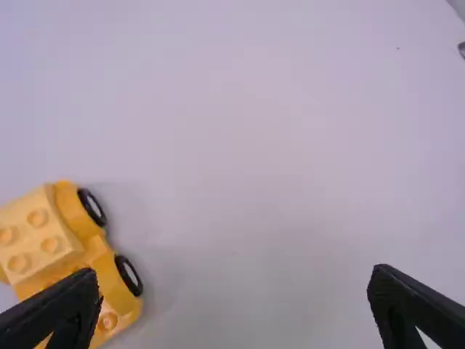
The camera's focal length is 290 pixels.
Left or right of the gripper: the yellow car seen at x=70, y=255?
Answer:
Left!
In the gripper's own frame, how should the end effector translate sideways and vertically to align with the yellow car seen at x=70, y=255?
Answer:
You'd move 3.5 inches left and 1.2 inches down.
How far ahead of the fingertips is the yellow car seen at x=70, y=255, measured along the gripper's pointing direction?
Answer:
About 1.9 inches along the axis.
